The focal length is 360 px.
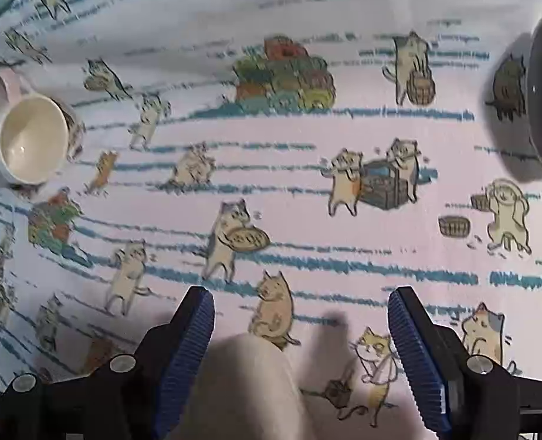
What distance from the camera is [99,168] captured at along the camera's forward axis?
11.05 inches

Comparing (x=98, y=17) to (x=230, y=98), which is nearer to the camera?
(x=98, y=17)

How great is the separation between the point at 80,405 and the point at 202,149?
204mm

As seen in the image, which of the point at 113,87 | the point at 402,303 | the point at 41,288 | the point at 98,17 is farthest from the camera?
the point at 113,87

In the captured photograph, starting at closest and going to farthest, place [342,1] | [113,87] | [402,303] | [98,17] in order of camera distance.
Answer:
[402,303] < [342,1] < [98,17] < [113,87]

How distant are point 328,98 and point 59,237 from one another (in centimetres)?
23.2

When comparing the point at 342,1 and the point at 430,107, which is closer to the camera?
the point at 342,1

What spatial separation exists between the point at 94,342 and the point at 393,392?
18.3 centimetres

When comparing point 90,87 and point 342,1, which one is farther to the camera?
point 90,87

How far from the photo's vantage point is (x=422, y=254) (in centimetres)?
16.8

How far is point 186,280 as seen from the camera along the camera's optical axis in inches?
8.13

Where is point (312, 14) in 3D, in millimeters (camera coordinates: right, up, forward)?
(22, 118, 182)

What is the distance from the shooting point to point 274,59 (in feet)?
0.726

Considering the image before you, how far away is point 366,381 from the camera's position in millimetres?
151

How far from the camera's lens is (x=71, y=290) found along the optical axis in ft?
0.766

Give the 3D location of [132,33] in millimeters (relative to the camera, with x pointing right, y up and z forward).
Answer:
(-97, 124, 209)

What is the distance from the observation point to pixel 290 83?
0.237 meters

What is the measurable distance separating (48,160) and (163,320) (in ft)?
0.707

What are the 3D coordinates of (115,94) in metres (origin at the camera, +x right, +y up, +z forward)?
(-0.138, 0.106, 0.280)

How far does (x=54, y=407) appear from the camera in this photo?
63 mm

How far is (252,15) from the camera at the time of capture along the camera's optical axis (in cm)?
18.8

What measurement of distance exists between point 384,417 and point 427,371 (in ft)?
0.278
